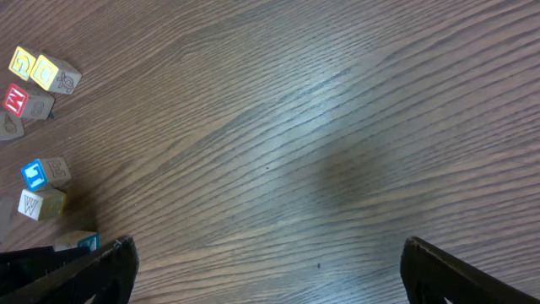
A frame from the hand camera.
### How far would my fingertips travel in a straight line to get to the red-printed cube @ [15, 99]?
14 in.

